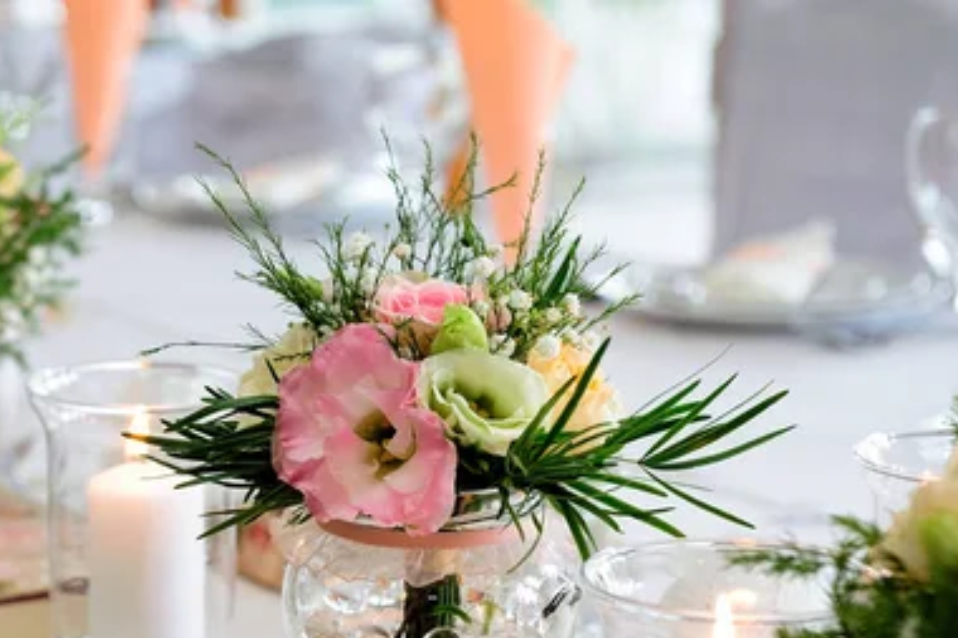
[INFO] camera depth of the floral bouquet in glass vase at (442, 472): 1.3 m
[INFO] closer one (point (86, 493), the white napkin on table at (775, 266)): Point (86, 493)
[INFO] point (951, 616) camera distance: 1.2 m
[INFO] real distance the clear glass vase at (132, 543) to the white napkin on table at (775, 266): 0.8 m
[INFO] real distance point (86, 493) to the floral bouquet in glass vase at (442, 472): 0.3 m
[INFO] the clear glass vase at (132, 543) z distance from camera: 1.6 m
[INFO] sensor-to-point (490, 598) distance: 1.4 m
